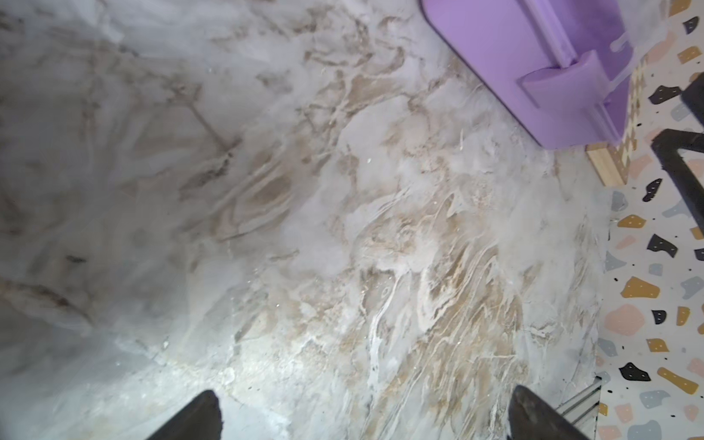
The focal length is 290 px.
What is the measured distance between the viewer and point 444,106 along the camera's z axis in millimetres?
252

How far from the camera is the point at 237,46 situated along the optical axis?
15.8 cm

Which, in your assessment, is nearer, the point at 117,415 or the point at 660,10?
the point at 117,415

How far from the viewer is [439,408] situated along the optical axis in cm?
25.9

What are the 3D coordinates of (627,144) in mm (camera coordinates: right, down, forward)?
(465, -118, 476)

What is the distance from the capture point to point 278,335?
17.1 centimetres

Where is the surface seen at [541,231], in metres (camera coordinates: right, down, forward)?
(0.251, 0.016, 0.370)

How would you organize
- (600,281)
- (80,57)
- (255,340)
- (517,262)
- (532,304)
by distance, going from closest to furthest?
1. (80,57)
2. (255,340)
3. (517,262)
4. (532,304)
5. (600,281)

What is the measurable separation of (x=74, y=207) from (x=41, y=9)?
0.228ft

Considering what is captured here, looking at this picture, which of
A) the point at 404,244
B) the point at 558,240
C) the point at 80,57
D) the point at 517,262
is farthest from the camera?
the point at 558,240

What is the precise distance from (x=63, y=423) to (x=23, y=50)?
0.451ft

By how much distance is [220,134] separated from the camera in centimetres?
15.3

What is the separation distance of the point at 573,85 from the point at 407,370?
9.88 inches

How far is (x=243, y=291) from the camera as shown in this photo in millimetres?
160

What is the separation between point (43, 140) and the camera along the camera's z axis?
119 mm

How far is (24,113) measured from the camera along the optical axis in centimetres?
11.7

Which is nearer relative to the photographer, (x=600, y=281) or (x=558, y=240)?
(x=558, y=240)

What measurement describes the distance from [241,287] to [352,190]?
8.9 centimetres

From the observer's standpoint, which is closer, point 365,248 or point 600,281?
point 365,248

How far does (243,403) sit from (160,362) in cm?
4.9

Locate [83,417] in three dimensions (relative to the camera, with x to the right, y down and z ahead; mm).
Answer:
(-114, 79, 123)

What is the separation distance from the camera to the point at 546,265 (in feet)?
1.253

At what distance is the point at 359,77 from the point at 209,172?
113 mm
